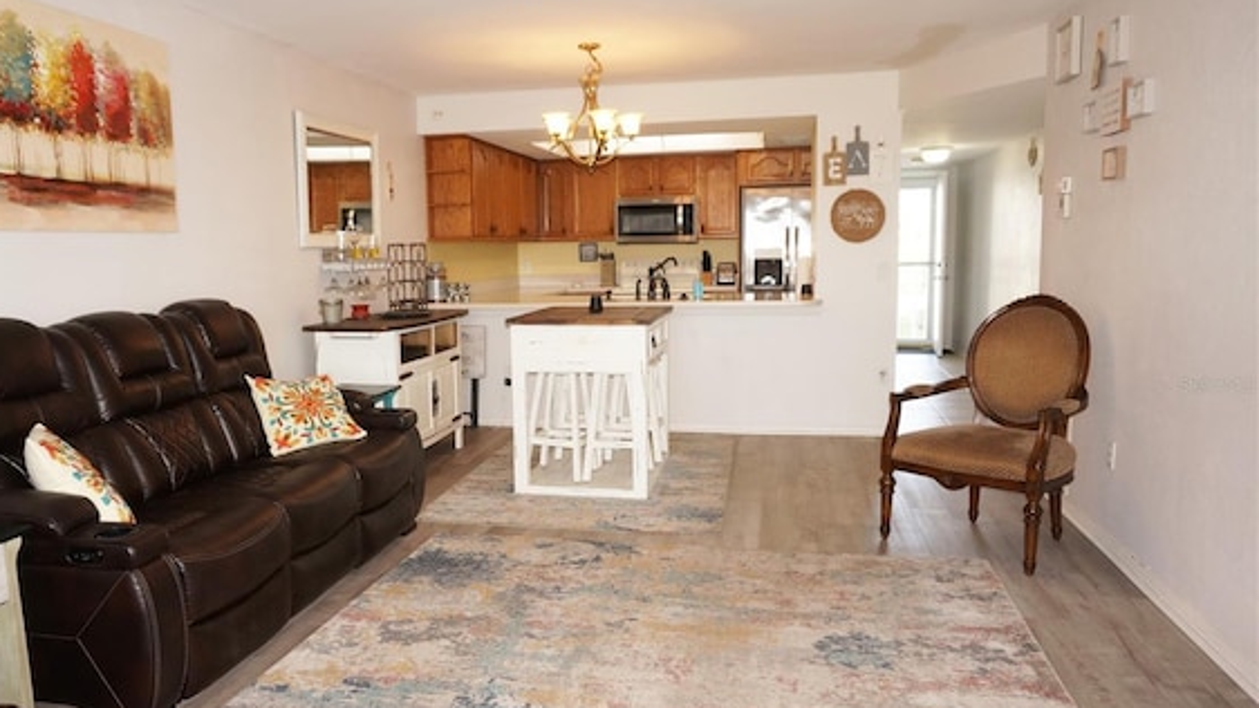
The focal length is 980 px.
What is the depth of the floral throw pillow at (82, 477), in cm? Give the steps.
Edges: (24, 440), (133, 524)
True size ≈ 39.7 cm
Size in pixels = √((133 - 24)² + (524 - 440)²) = 138 px
Distance from the camera = focal length · true size / size in pixels = 980 · 39.7 / 138 = 281.9 cm
